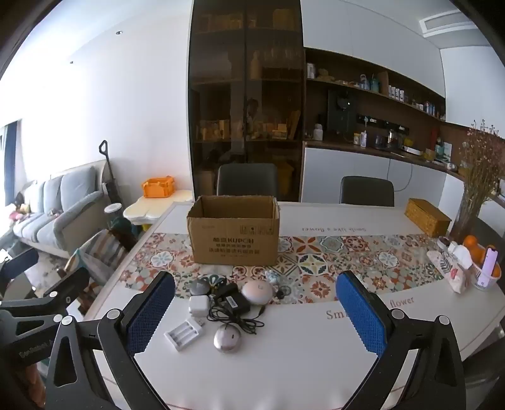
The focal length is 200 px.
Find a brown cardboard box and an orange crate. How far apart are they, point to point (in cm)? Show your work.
Brown cardboard box: pixel (230, 229), depth ≈ 47.0 cm
Orange crate: pixel (155, 187), depth ≈ 160.7 cm
Offset in the image plane ≈ 91.4 cm
Depth offset = 160.7 - 47.0 = 113.7 cm
Straight-line distance = √(offset in the image plane² + depth offset²) = √(91.4² + 113.7²) = 145.9 cm
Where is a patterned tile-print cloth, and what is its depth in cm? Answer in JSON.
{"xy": [395, 262], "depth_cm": 50.9}
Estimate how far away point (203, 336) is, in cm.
33.1
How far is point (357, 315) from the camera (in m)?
0.078
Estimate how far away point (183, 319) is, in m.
0.365
